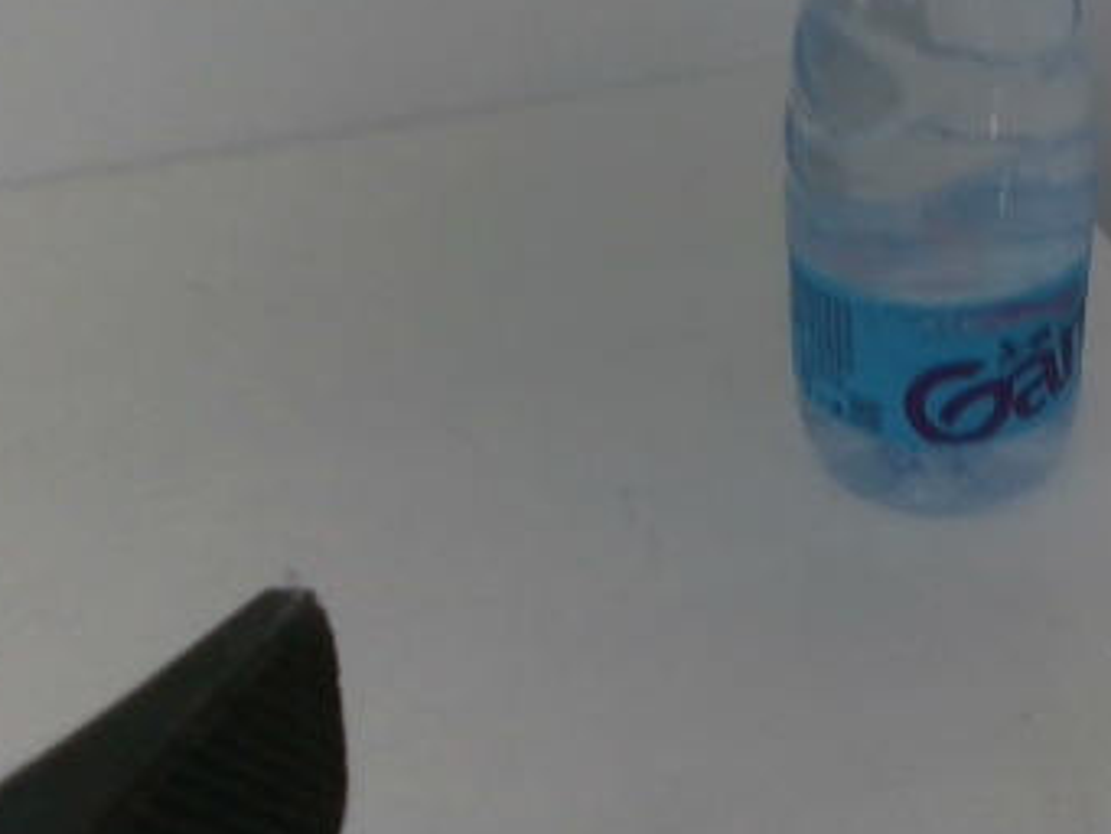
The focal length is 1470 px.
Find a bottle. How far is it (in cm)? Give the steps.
Pixel: (946, 135)
Opposite edges: (786, 118), (1093, 118)
Span in pixels = 1093 - 786 = 307 px
Physical span ≈ 6.3 cm
Depth = focal length * physical span / span in pixels = 1470 * 6.3 / 307 = 30.2 cm
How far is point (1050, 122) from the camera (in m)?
0.285
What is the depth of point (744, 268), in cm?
43.3
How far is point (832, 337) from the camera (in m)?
0.306
